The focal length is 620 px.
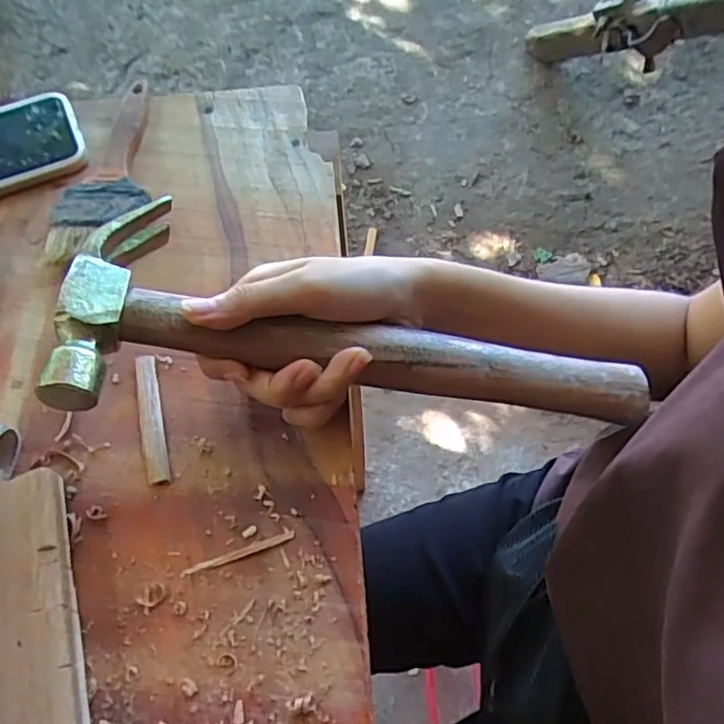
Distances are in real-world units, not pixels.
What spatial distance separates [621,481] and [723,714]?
4.08 inches

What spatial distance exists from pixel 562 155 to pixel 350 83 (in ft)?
1.835

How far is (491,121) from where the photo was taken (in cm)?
155.5

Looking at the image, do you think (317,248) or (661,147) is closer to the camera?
(317,248)

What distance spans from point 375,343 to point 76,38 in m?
1.778

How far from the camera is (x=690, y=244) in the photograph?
140.7 centimetres

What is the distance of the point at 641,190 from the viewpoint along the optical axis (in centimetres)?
148.4

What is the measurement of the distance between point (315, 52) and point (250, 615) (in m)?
1.633

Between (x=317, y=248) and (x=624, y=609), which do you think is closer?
(x=624, y=609)

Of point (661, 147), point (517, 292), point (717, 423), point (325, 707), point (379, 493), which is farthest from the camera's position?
point (661, 147)

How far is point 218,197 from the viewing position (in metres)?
0.430

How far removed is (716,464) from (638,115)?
155.0 cm

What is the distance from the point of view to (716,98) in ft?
5.045

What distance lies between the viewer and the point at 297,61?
1627mm

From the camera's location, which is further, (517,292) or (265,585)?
(517,292)

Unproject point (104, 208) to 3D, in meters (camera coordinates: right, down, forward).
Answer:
(-0.169, -0.101, 0.408)

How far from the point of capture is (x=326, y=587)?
0.993ft

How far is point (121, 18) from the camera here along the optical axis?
5.558ft

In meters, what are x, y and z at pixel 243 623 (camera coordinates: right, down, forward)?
(-0.057, 0.125, 0.297)

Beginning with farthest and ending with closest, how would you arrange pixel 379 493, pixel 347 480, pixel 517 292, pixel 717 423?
pixel 379 493 > pixel 517 292 > pixel 347 480 > pixel 717 423

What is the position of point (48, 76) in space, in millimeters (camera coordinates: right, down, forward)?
(-824, -750, 1634)

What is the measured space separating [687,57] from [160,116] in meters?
1.562

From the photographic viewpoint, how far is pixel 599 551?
321mm
